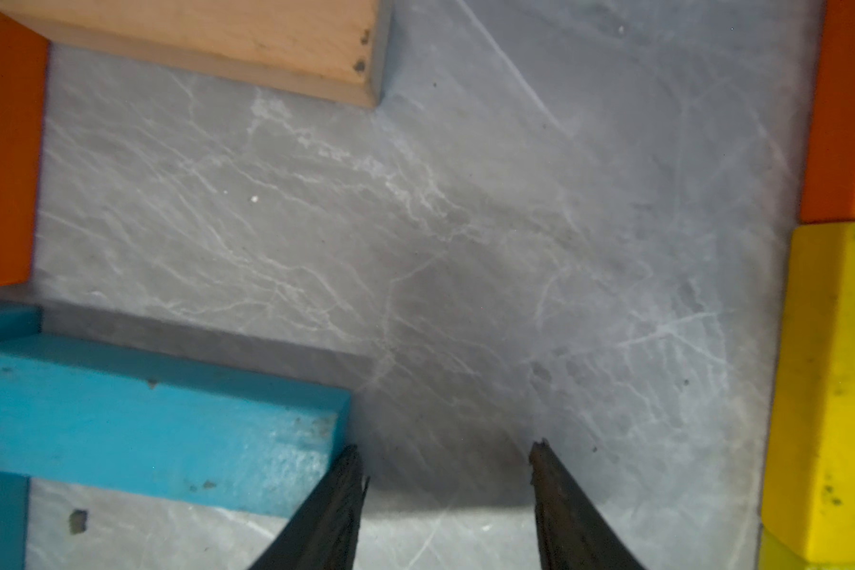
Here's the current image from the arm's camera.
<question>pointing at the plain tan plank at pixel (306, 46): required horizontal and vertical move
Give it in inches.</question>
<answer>1.4 inches to the left and 3.9 inches up should do it.</answer>
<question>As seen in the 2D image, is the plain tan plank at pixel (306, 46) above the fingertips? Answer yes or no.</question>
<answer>Yes.</answer>
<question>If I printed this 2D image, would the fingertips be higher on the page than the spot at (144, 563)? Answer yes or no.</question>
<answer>Yes.</answer>
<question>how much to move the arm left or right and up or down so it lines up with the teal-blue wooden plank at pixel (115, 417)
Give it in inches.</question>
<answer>About 3.4 inches to the left and 0.9 inches up.</answer>
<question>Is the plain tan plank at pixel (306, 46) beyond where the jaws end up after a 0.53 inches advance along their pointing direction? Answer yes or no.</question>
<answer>Yes.</answer>
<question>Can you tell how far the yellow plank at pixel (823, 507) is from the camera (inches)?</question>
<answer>Roughly 3.6 inches.</answer>
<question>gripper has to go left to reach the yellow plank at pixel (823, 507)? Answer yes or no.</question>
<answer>No.</answer>
